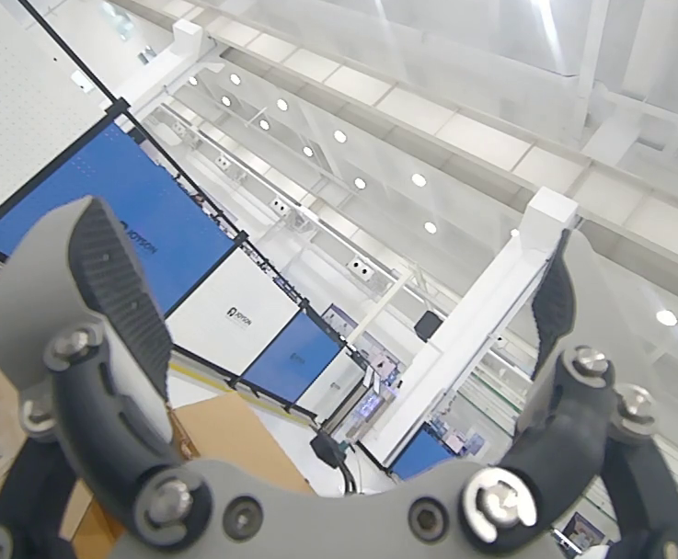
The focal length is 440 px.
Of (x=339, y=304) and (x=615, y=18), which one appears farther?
(x=339, y=304)

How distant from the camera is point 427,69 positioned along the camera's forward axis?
9.59 metres

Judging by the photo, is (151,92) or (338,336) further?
(151,92)

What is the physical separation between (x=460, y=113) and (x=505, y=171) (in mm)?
1854

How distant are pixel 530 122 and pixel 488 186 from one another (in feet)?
5.43

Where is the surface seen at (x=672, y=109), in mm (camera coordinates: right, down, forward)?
(5929, -2957, 7269)

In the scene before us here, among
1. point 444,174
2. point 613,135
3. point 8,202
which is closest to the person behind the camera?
point 8,202

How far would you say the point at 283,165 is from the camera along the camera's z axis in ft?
40.25

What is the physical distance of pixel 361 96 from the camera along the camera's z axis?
10.45 meters

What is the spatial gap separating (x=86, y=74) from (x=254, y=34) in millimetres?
10919

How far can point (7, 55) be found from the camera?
1853 mm

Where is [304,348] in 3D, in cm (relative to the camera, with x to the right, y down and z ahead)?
(-42.1, 84.6, 558.7)

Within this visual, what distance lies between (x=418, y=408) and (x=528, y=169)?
5250mm

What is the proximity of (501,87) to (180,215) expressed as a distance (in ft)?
27.12

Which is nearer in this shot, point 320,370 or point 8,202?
point 8,202

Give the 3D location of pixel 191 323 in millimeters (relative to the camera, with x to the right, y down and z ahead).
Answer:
(-1264, 378, 3866)

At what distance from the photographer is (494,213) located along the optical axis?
1065.7 cm

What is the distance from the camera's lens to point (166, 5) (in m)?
11.42

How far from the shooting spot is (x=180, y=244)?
324.7 cm

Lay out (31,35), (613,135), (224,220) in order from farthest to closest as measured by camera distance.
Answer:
(613,135) → (224,220) → (31,35)

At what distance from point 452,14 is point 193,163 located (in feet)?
24.57

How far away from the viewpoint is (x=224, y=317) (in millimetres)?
4122

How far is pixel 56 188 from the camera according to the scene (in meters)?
2.40
